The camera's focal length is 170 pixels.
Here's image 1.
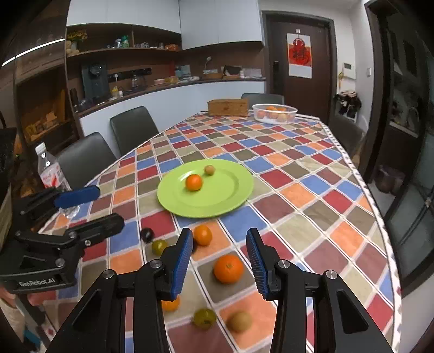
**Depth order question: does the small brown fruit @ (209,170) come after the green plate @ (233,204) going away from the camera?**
Yes

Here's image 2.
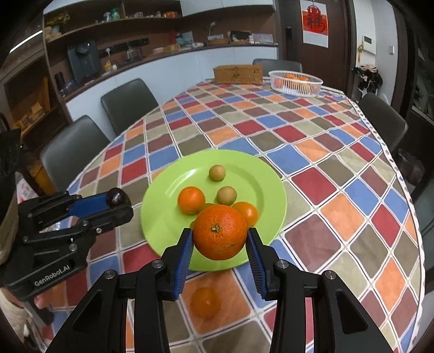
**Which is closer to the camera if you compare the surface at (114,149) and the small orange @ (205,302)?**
The small orange @ (205,302)

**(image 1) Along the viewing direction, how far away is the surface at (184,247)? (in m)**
0.098 meters

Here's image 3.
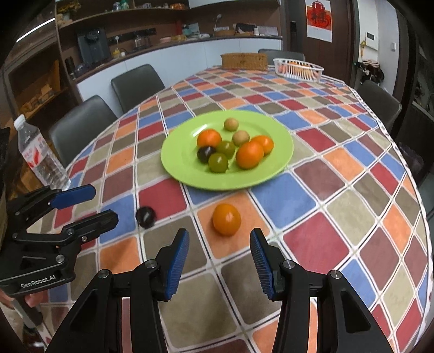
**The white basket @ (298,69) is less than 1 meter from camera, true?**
Yes

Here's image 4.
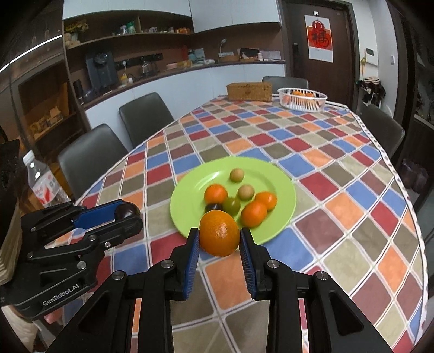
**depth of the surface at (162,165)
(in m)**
0.429 meters

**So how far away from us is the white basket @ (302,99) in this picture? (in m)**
0.612 meters

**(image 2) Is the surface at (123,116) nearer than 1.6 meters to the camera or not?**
Yes

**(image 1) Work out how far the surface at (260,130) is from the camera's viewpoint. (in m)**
0.711 meters

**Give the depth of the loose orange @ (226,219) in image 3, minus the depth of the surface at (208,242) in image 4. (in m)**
0.059 meters

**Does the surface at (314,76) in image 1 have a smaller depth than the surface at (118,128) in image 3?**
No

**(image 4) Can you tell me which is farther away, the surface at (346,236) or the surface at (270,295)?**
The surface at (346,236)

